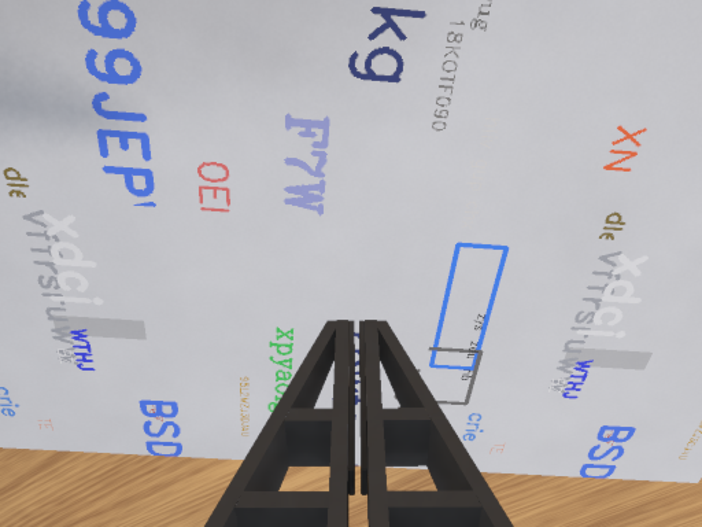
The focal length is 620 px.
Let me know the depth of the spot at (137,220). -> Approx. 7.2 inches.
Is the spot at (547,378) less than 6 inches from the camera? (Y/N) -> N.
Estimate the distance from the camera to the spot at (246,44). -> Approx. 6.1 inches.
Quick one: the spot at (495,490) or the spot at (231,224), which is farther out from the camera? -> The spot at (495,490).
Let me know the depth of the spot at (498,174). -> Approx. 6.9 inches.
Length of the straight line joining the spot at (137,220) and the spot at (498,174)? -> Approx. 4.1 inches.
